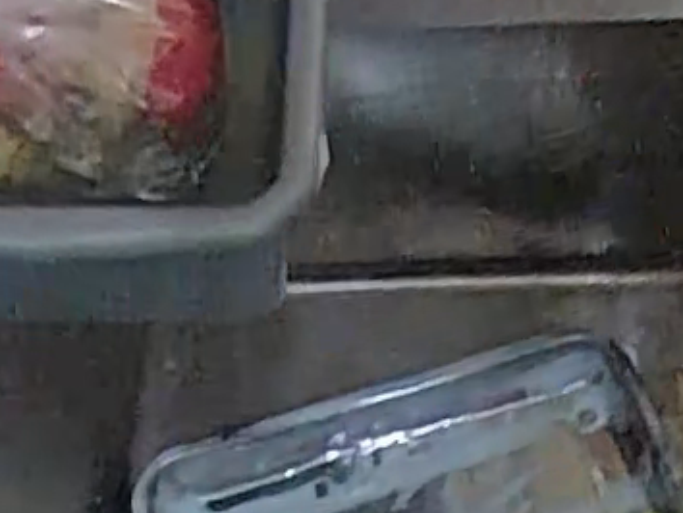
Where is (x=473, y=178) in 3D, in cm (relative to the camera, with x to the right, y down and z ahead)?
(10.1, -5.9, 86.4)

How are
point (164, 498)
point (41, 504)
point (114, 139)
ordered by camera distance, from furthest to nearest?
point (164, 498)
point (41, 504)
point (114, 139)

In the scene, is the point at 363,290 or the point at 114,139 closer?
the point at 114,139

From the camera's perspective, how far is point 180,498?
0.869m

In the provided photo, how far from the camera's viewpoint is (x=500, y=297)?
93.6 centimetres

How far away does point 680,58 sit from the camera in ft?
2.471

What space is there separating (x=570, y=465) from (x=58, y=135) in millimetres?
466

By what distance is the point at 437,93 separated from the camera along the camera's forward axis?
790 millimetres

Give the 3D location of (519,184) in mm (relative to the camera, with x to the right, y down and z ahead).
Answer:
(138, -56, 871)

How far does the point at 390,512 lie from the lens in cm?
84.9

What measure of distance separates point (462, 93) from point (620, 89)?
0.359 ft

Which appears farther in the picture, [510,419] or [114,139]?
[510,419]

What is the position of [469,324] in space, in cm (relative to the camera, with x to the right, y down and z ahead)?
(10.8, 5.8, 94.5)

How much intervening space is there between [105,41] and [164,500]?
432 millimetres

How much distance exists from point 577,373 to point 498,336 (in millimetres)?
103

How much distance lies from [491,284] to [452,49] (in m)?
0.248

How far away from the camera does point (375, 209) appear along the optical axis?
34.81 inches

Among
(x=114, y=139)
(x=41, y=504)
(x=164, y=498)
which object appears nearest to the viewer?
(x=114, y=139)

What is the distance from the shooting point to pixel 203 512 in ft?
2.851

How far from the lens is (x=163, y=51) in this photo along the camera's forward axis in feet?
1.789

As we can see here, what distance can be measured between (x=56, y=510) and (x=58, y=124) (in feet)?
1.097

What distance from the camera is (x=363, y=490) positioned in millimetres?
861
